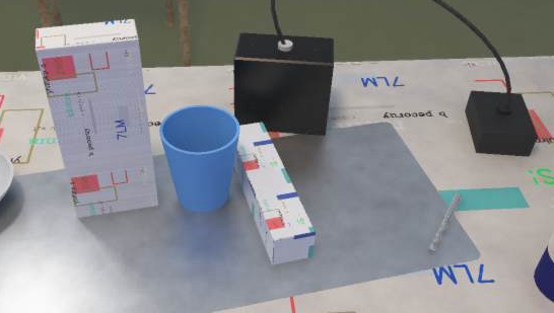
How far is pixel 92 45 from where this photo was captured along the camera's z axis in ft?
1.698

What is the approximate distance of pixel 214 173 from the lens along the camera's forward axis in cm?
61.0

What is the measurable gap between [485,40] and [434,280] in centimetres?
27.2

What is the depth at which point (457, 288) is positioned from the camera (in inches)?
23.21

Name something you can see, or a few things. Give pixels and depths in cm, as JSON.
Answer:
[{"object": "box", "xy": [99, 113], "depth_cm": 56.2}, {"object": "cup", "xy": [201, 169], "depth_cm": 60.0}]

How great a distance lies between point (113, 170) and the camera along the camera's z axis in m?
0.608

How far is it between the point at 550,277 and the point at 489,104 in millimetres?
255

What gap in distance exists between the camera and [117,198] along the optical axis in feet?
2.072

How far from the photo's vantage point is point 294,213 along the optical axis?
604 millimetres

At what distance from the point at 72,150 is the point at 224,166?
0.479 ft

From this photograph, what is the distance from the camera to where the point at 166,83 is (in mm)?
831

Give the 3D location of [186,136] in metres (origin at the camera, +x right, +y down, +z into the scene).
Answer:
(-0.096, -0.021, 0.654)

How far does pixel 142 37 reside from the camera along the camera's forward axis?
84.70 inches

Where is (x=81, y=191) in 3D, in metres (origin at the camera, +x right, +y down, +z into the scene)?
(-0.196, 0.035, 0.614)
